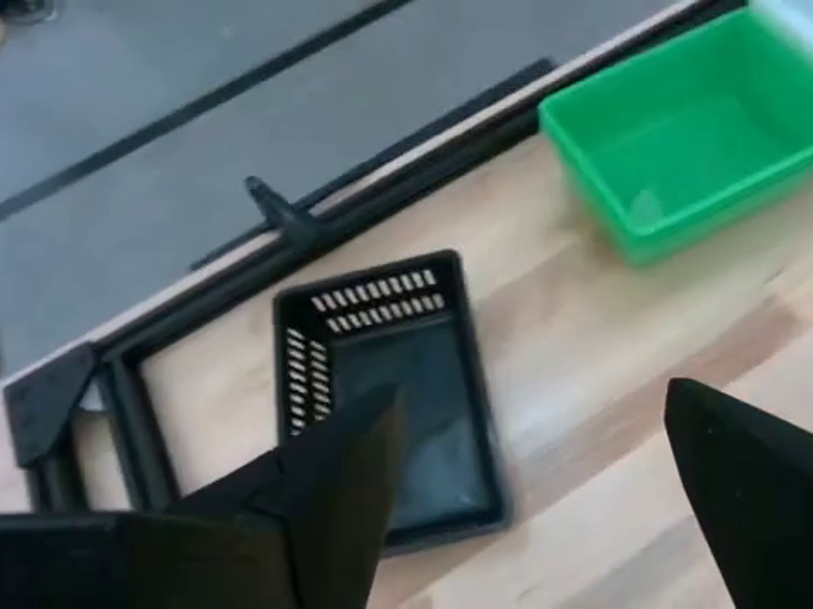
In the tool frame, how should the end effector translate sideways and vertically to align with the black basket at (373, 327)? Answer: Move 0.083 m left and 0.079 m down.
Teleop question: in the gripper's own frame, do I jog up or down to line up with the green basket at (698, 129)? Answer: Shift up.
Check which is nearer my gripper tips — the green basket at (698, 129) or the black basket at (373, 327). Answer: That would be the black basket.
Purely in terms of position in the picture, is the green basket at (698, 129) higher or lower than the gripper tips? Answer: In the picture, the green basket at (698, 129) appears higher than the gripper tips.
